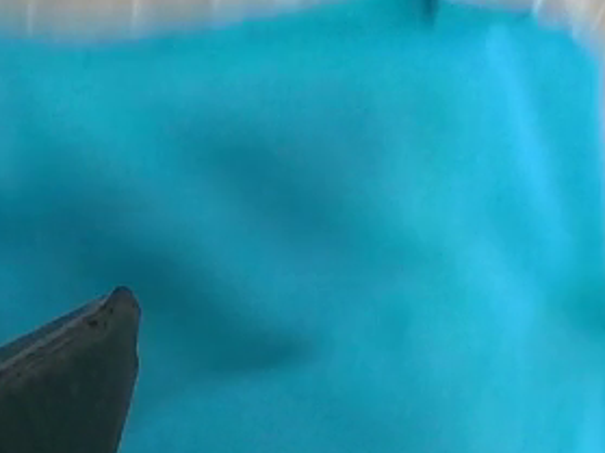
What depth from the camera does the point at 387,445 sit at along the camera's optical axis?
0.819 feet

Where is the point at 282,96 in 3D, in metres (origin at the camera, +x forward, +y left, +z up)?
(0.247, 0.005, 0.037)

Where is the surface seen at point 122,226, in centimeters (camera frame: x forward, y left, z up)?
(22.4, 4.5, 0.0)

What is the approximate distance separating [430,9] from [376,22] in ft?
0.078

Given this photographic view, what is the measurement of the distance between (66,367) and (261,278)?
120 millimetres

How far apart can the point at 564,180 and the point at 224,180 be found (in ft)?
0.410

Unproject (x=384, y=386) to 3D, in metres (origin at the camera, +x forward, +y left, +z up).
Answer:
(0.254, -0.025, -0.048)

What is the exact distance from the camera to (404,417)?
0.834 feet

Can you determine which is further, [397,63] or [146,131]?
[397,63]

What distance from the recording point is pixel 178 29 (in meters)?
0.249

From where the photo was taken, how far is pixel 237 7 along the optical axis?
0.260m

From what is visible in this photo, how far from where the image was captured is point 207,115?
235mm

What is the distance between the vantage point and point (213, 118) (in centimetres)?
23.6

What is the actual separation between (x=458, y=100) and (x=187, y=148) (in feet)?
0.299

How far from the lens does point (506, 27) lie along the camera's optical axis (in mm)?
284

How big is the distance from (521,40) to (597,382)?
122mm

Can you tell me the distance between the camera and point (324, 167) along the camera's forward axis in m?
0.251

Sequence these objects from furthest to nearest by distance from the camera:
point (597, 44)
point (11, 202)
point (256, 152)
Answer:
point (597, 44) → point (256, 152) → point (11, 202)

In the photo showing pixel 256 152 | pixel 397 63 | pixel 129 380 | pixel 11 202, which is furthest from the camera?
pixel 397 63

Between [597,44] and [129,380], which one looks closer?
[129,380]

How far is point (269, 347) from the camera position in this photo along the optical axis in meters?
0.240

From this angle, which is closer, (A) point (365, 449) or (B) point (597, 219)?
(A) point (365, 449)
